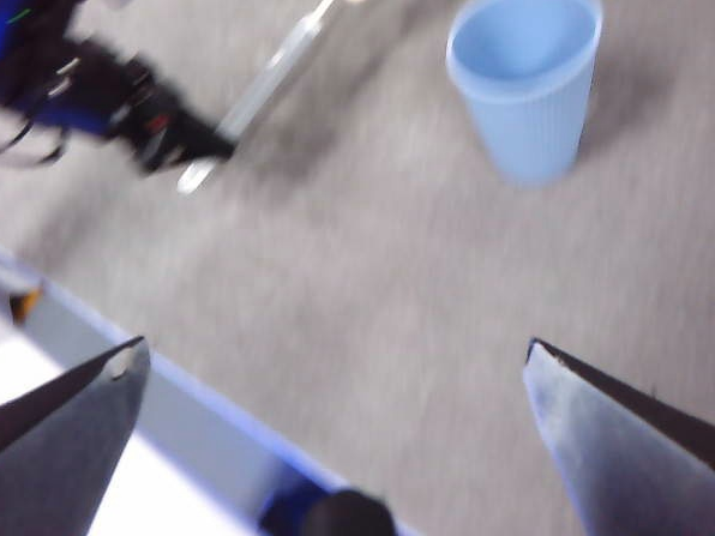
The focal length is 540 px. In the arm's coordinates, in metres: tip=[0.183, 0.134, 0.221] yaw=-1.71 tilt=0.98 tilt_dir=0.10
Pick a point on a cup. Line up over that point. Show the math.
Cup: at (524, 38)
Where the gripper would land: (463, 488)
Error right in the picture ≈ 0.077 m
Error up in the picture ≈ 0.240 m
Picture right, in the arm's axes = (cos(yaw), sin(yaw)) = (cos(-1.71), sin(-1.71)) = (-0.139, -0.990)
Picture up, in the arm's axes = (-sin(yaw), cos(yaw)) = (0.990, -0.139)
Move = error right * picture right + error up * picture up = 0.077 * (-0.139, -0.990) + 0.240 * (0.990, -0.139) = (0.227, -0.110) m
Target = tip + move = (0.183, 0.134) + (0.227, -0.110) = (0.410, 0.024) m
Length of the move = sqrt(0.227^2 + (-0.110)^2) = 0.252 m
Already lined up (within 0.02 m)? 0.252 >= 0.02, so no
